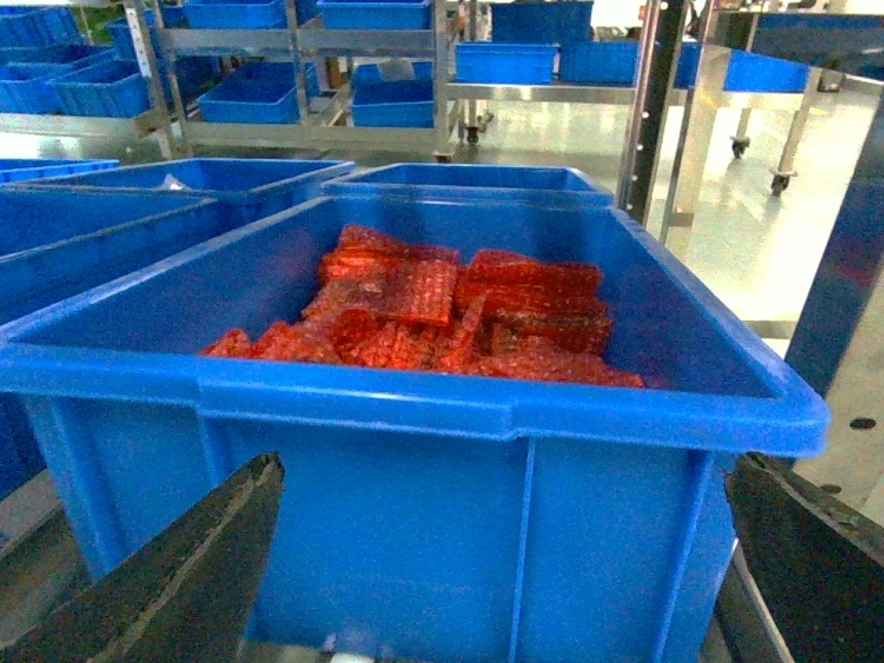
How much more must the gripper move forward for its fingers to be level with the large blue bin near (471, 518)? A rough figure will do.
9 cm.

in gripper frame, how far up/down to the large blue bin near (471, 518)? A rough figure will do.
11 cm down.

